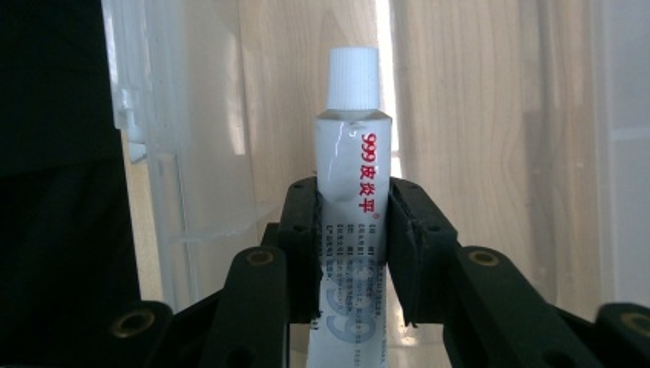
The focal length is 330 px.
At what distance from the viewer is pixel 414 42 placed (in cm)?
18.8

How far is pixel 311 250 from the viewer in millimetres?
75

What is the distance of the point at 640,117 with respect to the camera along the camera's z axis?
190 millimetres

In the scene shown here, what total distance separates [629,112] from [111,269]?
321mm

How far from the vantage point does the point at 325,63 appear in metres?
0.188

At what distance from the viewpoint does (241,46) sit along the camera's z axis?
188mm

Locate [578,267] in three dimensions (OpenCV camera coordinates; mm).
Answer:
(150, 50, 195)

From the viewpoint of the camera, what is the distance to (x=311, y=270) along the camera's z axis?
3.00 inches

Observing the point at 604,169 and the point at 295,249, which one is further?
the point at 604,169

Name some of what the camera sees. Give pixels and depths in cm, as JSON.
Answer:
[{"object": "white ointment tube", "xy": [348, 190], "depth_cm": 8.8}]

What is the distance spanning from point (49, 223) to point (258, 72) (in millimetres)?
151

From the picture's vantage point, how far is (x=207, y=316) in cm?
6.7

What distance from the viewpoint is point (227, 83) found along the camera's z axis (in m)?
0.189

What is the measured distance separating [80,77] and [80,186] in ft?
0.214

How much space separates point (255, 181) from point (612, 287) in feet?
0.721

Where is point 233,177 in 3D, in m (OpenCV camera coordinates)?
(-0.052, -0.004, 0.192)

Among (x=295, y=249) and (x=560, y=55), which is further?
(x=560, y=55)
